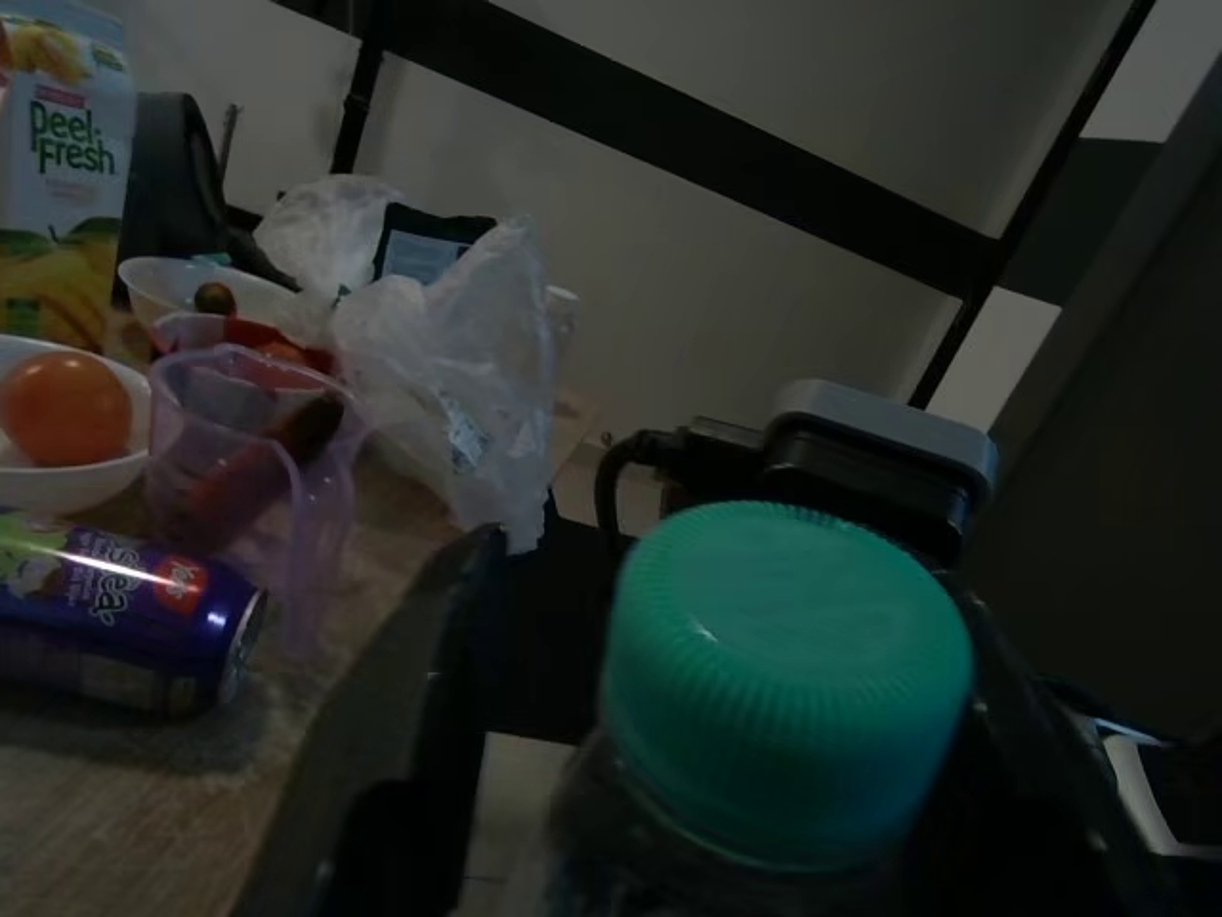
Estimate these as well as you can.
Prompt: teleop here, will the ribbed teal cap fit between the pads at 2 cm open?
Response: No.

